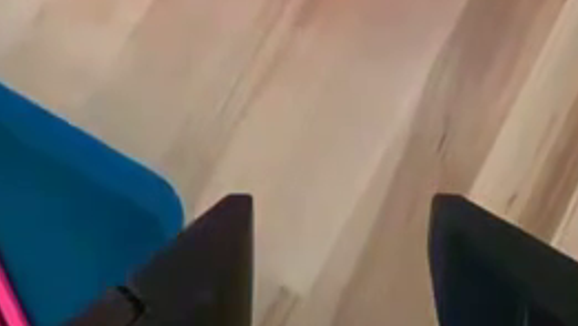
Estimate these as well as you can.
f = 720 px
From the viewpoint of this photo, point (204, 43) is 35 cm away.
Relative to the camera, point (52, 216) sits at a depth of 33 cm.
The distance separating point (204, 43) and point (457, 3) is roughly 13 cm.
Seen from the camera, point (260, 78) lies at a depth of 35 cm.
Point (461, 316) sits 9 cm from the camera.
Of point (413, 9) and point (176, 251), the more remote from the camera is point (413, 9).
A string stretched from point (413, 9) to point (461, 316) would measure 28 cm.
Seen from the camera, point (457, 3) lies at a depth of 36 cm.
